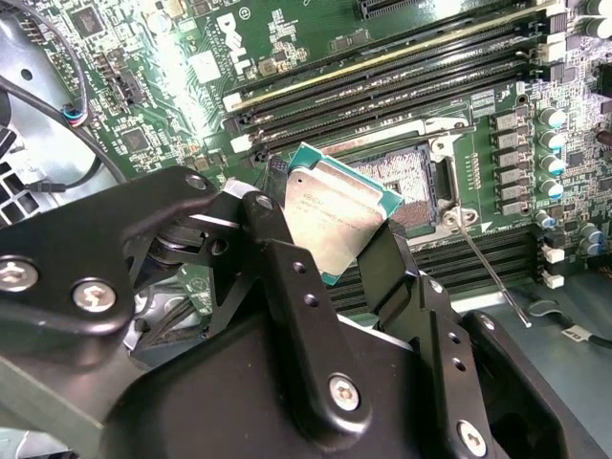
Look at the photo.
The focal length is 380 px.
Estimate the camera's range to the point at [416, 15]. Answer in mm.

about 172 mm

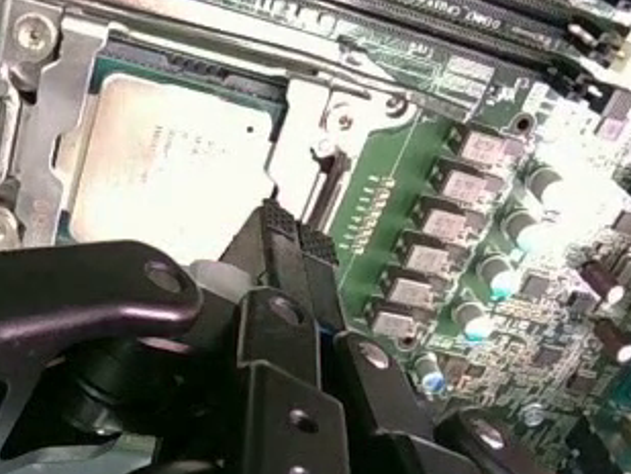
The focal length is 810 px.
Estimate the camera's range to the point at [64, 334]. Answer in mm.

about 94 mm

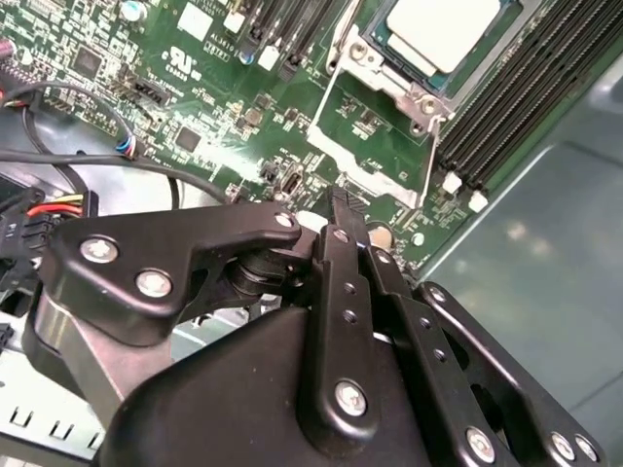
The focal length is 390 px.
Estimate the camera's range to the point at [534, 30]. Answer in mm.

about 188 mm

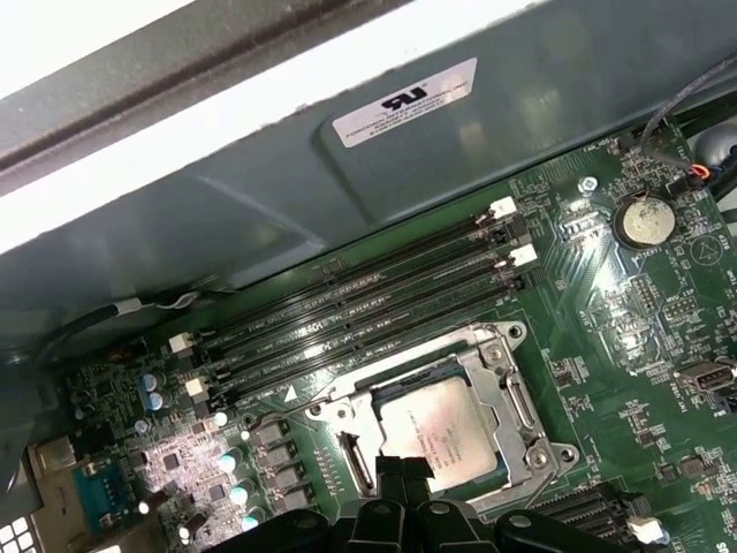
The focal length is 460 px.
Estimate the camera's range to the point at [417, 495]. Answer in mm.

about 124 mm

